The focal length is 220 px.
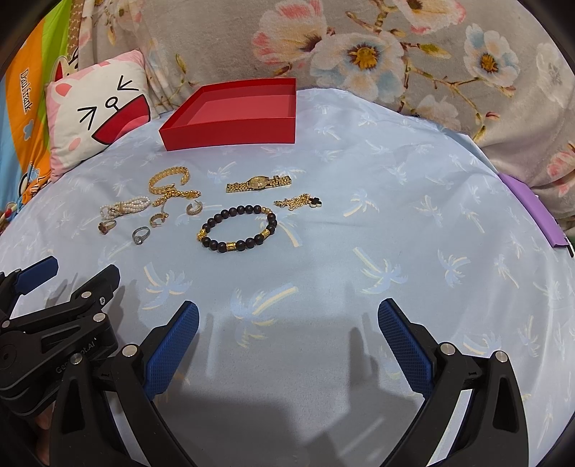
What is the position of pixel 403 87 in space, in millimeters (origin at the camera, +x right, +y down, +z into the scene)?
(268, -361, 375)

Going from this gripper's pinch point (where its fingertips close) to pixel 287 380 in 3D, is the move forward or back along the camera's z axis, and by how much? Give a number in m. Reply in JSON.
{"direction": "back", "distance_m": 0.018}

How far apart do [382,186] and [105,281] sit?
0.298 m

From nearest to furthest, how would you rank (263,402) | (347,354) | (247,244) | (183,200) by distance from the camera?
(263,402) → (347,354) → (247,244) → (183,200)

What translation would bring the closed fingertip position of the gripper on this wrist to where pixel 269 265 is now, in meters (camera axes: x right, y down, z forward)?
(-0.016, -0.018, 0.042)

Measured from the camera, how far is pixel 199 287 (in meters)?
0.154

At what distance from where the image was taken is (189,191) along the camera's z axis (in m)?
0.241

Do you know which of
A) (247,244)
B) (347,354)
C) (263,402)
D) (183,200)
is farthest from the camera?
(183,200)

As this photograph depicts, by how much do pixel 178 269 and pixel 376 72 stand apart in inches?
21.12

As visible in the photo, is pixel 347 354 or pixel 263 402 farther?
pixel 347 354

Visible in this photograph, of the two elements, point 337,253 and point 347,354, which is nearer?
point 347,354

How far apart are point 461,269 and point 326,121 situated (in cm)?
35.1

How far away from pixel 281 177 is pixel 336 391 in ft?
0.767

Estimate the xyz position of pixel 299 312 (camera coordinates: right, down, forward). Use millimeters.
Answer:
(7, 47, 143)

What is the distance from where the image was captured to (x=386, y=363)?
0.116 m

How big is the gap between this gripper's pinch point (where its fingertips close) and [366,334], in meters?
0.056

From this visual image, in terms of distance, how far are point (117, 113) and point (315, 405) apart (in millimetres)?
701

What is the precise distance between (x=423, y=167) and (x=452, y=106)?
11.11 inches

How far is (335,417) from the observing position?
0.094 meters

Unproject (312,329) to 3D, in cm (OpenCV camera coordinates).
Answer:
(1.5, 5.6, 13.5)

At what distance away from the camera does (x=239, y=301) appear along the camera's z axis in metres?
0.147

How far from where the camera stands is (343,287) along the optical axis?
0.516ft

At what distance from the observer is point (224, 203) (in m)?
0.226

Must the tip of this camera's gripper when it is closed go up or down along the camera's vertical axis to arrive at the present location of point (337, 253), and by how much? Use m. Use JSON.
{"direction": "up", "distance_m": 0.027}

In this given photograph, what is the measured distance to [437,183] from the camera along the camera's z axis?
27.0 cm

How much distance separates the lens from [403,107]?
421 mm
